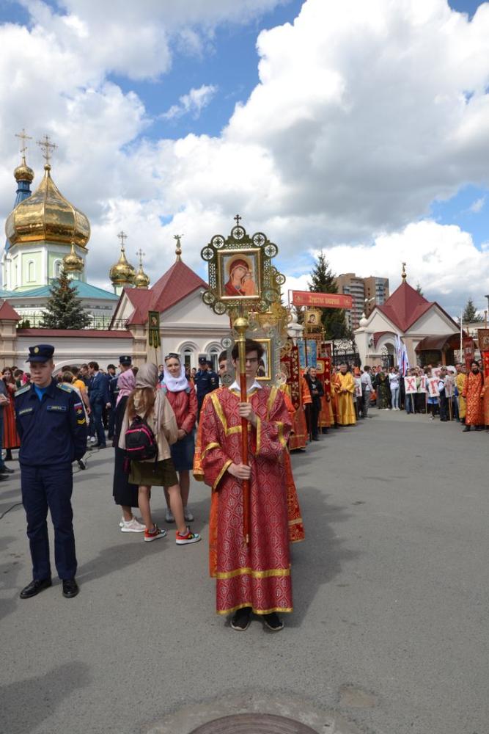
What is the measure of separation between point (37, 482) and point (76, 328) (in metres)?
30.8

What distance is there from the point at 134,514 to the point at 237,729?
4.29 metres

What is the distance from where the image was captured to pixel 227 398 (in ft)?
12.2

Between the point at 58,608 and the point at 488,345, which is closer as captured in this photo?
the point at 58,608

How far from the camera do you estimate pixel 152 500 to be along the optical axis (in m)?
7.18

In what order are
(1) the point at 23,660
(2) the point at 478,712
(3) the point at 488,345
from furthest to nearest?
(3) the point at 488,345 → (1) the point at 23,660 → (2) the point at 478,712

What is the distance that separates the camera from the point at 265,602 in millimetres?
3439

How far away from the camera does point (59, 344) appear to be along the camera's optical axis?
25.7 meters

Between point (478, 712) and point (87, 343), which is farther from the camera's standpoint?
point (87, 343)

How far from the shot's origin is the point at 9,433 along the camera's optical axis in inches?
452

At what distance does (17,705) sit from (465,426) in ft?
43.9

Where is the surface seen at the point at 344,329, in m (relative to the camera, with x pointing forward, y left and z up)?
(47.97, -9.03, 3.39)

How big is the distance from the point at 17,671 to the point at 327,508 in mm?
4018

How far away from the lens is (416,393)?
1970cm

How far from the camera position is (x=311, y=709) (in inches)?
104

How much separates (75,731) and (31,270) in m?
46.9

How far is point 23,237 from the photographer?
44812 millimetres

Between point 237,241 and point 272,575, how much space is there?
197 inches

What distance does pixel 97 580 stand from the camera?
4.45 meters

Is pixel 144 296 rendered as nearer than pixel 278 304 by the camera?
No

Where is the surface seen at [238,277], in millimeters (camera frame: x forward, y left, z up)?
(7270, 80, 1223)

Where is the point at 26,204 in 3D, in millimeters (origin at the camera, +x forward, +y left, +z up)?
(44750, 18258, 13617)

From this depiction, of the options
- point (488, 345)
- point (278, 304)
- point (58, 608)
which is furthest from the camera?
point (488, 345)
